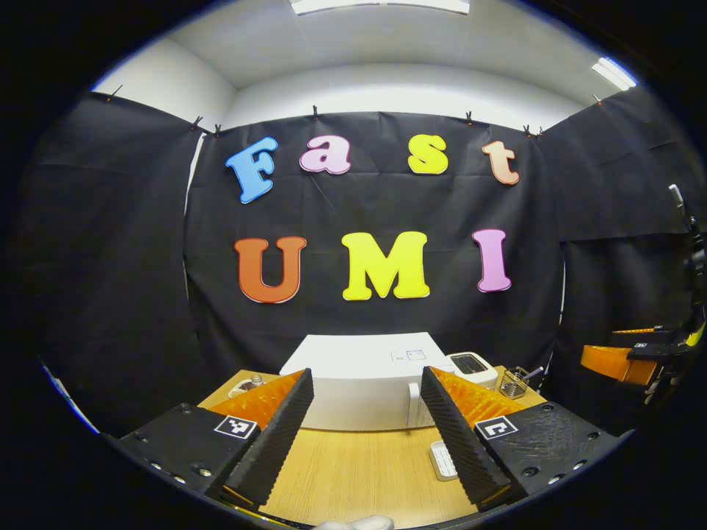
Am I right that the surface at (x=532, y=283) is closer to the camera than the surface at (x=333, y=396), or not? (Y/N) N
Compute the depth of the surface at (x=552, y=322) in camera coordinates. 791 mm.
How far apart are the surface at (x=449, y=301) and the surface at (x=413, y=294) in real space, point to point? Around 152 mm, point to point.
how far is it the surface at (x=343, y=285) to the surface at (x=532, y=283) Roughly 828 mm.
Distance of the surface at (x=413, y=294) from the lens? Roughly 880 mm from the viewpoint.
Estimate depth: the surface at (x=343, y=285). About 887 mm.
